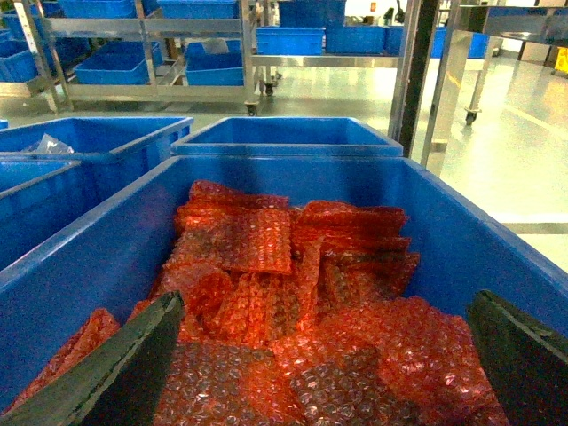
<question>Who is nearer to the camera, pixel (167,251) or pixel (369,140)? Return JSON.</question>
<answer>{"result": "pixel (167,251)"}</answer>
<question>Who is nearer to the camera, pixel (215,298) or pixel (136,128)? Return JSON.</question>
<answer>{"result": "pixel (215,298)"}</answer>
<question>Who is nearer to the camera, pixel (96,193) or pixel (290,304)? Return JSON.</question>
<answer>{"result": "pixel (290,304)"}</answer>
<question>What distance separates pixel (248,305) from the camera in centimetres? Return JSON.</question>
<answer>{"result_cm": 31.5}</answer>
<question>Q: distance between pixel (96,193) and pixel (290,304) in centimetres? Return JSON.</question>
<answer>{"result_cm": 38.8}</answer>
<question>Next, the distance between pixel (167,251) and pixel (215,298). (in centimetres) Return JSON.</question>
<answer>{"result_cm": 14.2}</answer>
